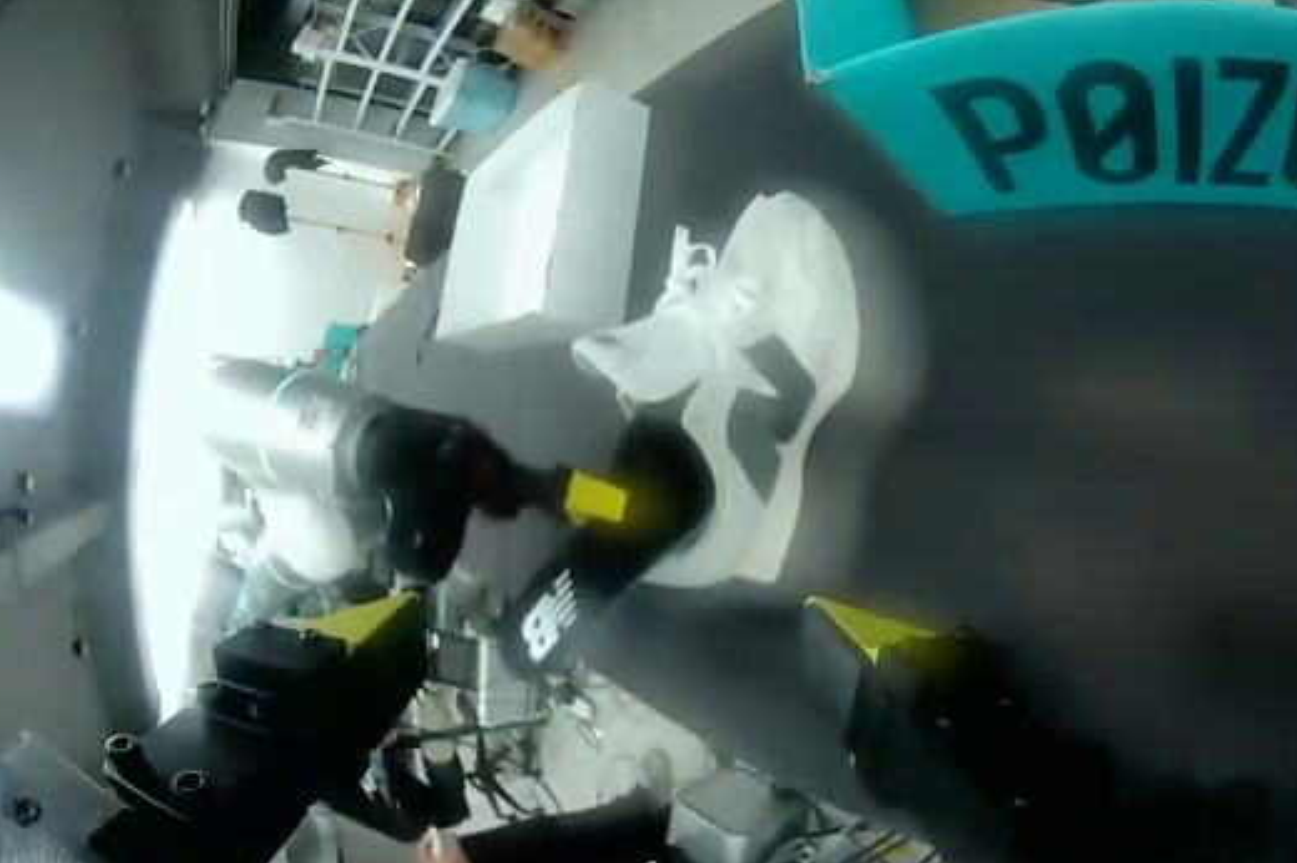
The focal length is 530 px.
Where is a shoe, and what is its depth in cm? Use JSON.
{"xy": [749, 332], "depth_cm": 31.8}
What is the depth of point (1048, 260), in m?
0.22
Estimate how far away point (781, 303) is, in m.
0.32
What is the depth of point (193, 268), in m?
3.28
